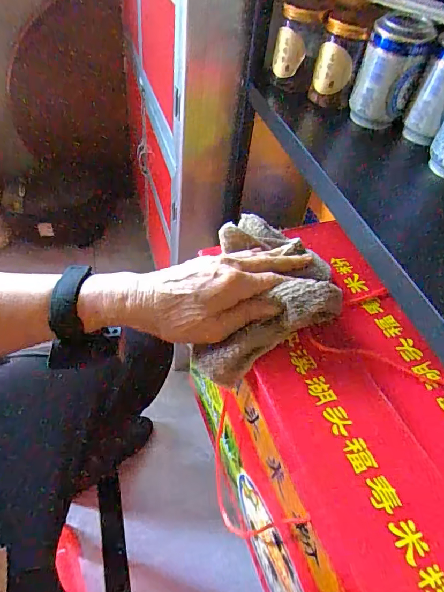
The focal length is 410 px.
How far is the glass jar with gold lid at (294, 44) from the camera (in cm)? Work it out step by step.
Opposite edges: (307, 0), (287, 92)
Physical size ≈ 12.9 cm
Apparent size = √((307 − 287)² + (92 − 0)²) = 94 px
Depth = focal length × physical size ÷ apparent size = 410 × 12.9 ÷ 94 = 56.3 cm
